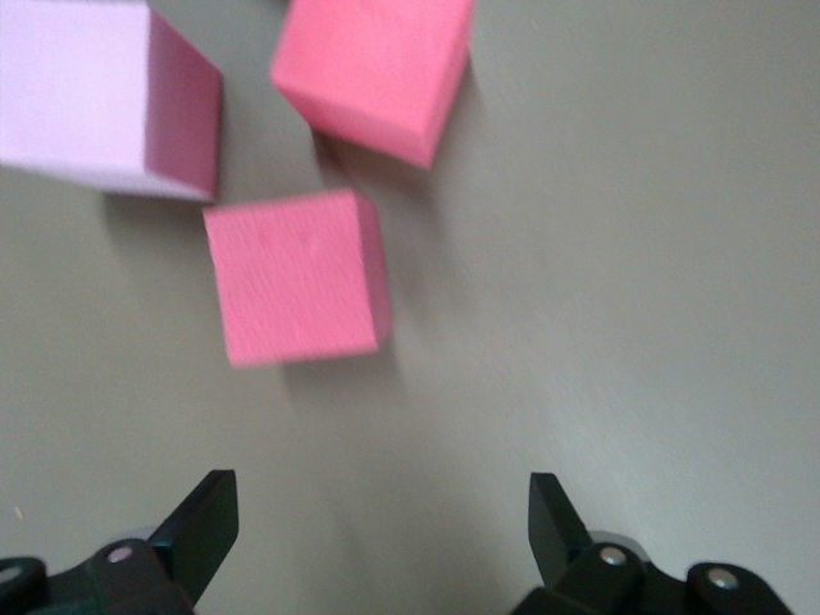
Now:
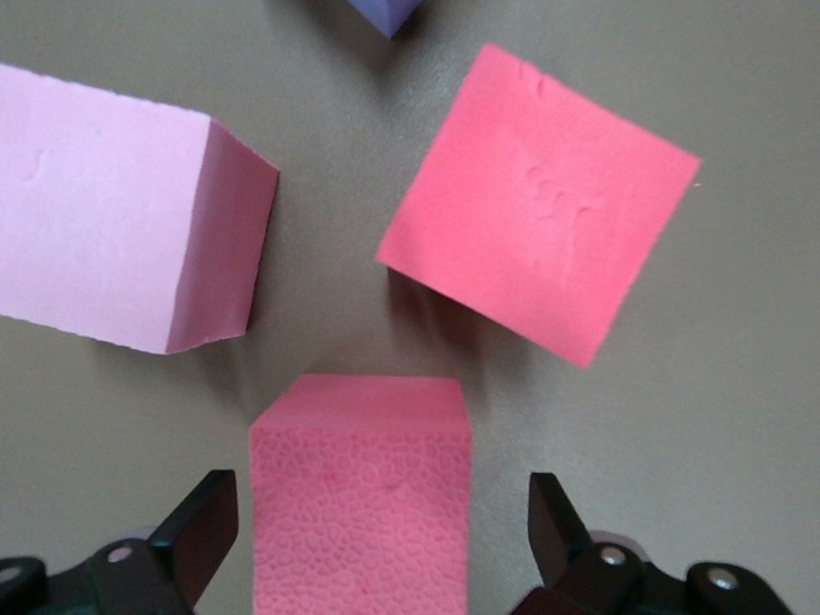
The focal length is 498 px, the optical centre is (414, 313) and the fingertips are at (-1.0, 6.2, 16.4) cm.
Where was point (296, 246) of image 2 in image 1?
[243, 130]
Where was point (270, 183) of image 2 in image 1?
[215, 80]
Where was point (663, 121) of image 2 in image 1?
out of view
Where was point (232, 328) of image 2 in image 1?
[201, 187]
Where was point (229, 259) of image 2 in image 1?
[186, 125]
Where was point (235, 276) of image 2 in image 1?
[194, 140]
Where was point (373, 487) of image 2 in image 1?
[293, 242]
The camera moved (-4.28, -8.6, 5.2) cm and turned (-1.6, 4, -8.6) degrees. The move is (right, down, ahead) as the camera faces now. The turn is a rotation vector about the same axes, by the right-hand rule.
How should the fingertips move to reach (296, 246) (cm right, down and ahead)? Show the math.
In image 1: (243, 130)
Lens distortion: small
With the camera's turn undone = (243, 130) rotated by (1.6, -4, 8.6) degrees = (233, 82)
Parallax in y = 82 - 246 = -164 px
Pixels from centre = 82 - 313 = -231 px
Depth = (focal length × move down - pixels from centre × move ahead) / parallax = (498 × (-8.6) - (-231) × 5.2) / (-164) = (-4282.8 - (-1201.2)) / (-164) = -3081.6 / (-164) = 18.8 cm
Right of the camera = (x - centre x) × depth / focal length = (296 - 414) × 18.8 / 498 = -4.5 cm
Down from the camera = (y - centre y) × depth / focal length = (246 - 313) × 18.8 / 498 = -2.5 cm
Offset = (right, down, depth) - fingertips = (-4.5, -2.5, 18.8) - (-1.0, 6.2, 16.4) = (-3.5, -8.7, 2.4) cm
Between the fingers? no
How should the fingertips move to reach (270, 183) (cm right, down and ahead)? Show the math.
In image 1: (215, 80)
Lens distortion: small
With the camera's turn undone = (215, 80) rotated by (1.6, -4, 8.6) degrees = (211, 25)
Parallax in y = 25 - 183 = -158 px
Pixels from centre = 25 - 313 = -288 px
Depth = (focal length × move down - pixels from centre × move ahead) / parallax = (498 × (-8.6) - (-288) × 5.2) / (-158) = (-4282.8 - (-1497.6)) / (-158) = -2785.2 / (-158) = 17.6 cm
Right of the camera = (x - centre x) × depth / focal length = (270 - 414) × 17.6 / 498 = -5.1 cm
Down from the camera = (y - centre y) × depth / focal length = (183 - 313) × 17.6 / 498 = -4.6 cm
Offset = (right, down, depth) - fingertips = (-5.1, -4.6, 17.6) - (-1.0, 6.2, 16.4) = (-4.1, -10.8, 1.2) cm
Between the fingers? no
